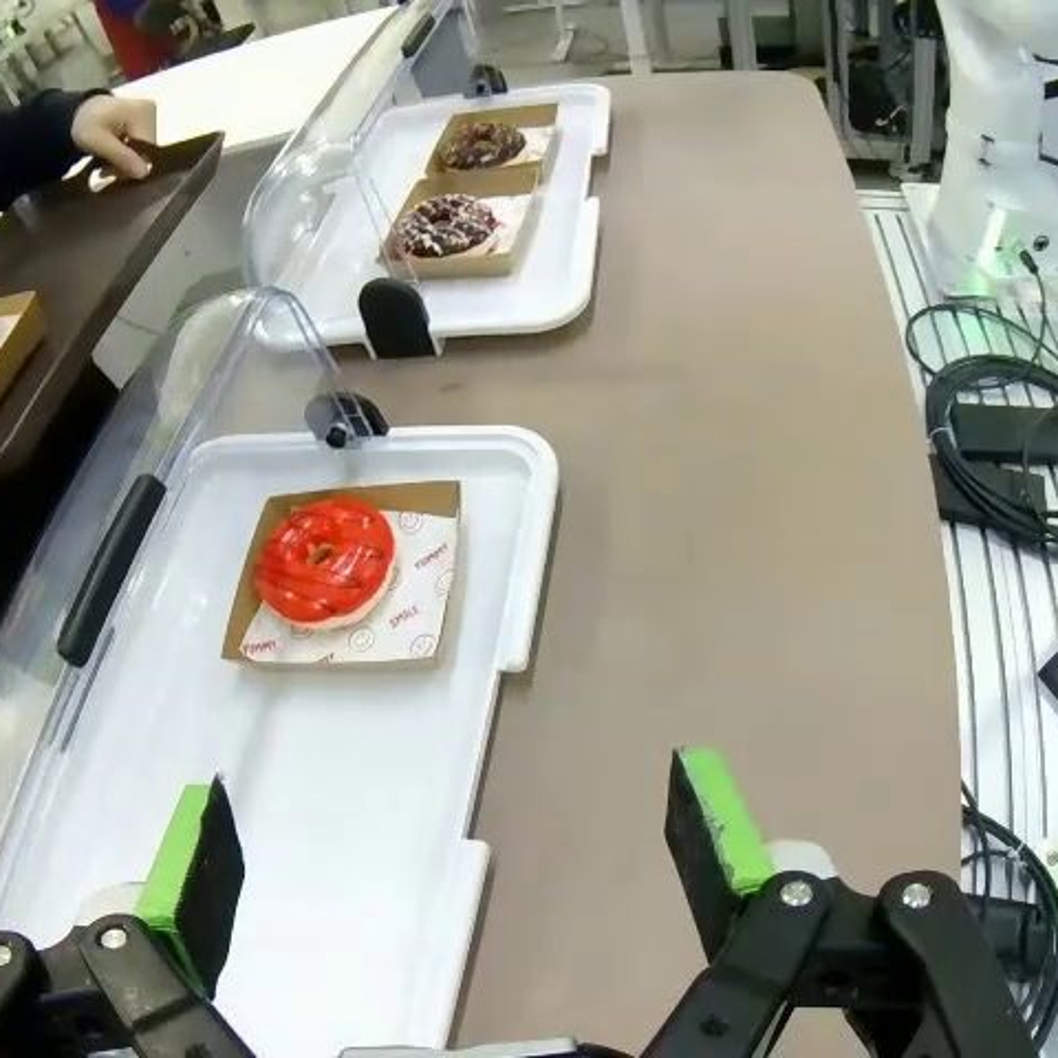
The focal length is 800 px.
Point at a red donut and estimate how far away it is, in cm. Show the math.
Pixel: (327, 560)
Edges: (258, 563), (391, 563)
Size in the image = 391 − 258 = 133 px
Actual size ≈ 8.7 cm
Depth = focal length × actual size ÷ size in the image = 800 × 8.7 ÷ 133 = 52.3 cm
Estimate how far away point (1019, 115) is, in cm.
56.7
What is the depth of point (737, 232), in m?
0.644
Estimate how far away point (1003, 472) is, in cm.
58.0
